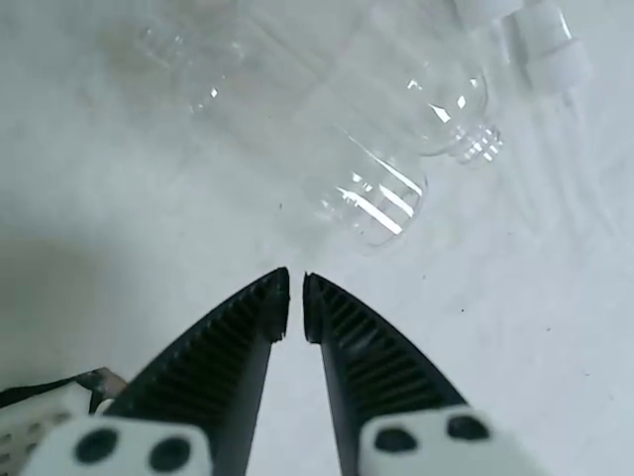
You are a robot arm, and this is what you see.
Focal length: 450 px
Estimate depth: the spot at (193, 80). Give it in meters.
Approx. 0.18 m
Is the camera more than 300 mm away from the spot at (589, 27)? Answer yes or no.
No
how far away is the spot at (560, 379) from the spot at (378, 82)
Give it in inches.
Approx. 8 in
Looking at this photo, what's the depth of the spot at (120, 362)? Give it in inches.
Approx. 8 in
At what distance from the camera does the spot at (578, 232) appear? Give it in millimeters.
Approx. 246 mm
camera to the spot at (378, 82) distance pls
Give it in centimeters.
Approx. 19 cm
